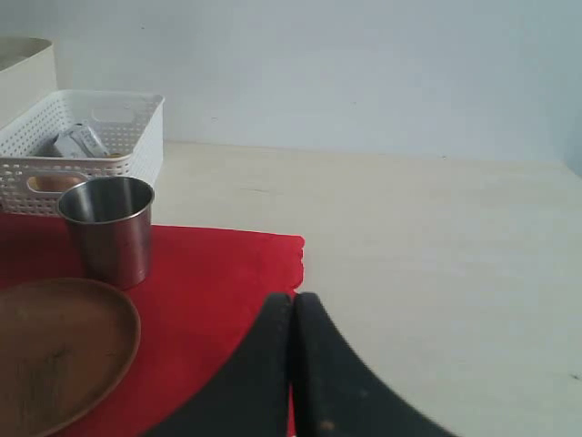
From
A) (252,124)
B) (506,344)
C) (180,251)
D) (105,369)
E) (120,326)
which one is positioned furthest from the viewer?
(252,124)

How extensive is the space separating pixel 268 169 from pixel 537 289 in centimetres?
35.5

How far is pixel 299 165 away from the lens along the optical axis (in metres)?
0.649

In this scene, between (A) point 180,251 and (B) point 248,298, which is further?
(A) point 180,251

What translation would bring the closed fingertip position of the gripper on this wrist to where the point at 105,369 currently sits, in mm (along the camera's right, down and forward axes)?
(-132, 86, 200)

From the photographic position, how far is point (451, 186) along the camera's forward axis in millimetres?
615

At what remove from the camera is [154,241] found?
44.1 cm

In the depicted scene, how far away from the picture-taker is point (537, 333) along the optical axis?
1.278 feet

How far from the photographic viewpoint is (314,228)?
1.677 ft

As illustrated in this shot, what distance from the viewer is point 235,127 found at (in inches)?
26.89

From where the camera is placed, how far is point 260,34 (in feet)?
1.986

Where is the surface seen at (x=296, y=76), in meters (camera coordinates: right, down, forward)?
(0.009, -0.176, 0.634)

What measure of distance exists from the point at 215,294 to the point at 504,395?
0.239m

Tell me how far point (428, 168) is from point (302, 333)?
0.605 m

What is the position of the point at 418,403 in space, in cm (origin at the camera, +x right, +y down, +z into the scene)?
(9.3, 14.6, 32.5)

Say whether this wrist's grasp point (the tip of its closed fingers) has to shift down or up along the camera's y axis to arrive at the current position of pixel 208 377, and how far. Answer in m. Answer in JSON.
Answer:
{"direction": "down", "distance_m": 0.092}

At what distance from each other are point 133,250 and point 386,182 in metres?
0.363

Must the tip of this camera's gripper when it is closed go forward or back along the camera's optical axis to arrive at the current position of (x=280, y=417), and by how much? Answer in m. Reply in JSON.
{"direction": "back", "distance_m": 0.054}

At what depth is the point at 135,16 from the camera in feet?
1.981

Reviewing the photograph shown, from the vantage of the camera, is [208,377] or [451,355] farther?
[451,355]

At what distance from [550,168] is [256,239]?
48.8 cm

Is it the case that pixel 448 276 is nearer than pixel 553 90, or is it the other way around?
pixel 448 276

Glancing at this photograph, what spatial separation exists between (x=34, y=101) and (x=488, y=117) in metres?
0.608

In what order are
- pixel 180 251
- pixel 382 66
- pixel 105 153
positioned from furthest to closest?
pixel 382 66, pixel 105 153, pixel 180 251

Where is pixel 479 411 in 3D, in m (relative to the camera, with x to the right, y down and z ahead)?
(0.135, 0.150, 0.322)

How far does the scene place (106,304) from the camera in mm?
365

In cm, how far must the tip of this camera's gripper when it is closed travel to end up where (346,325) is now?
27.9
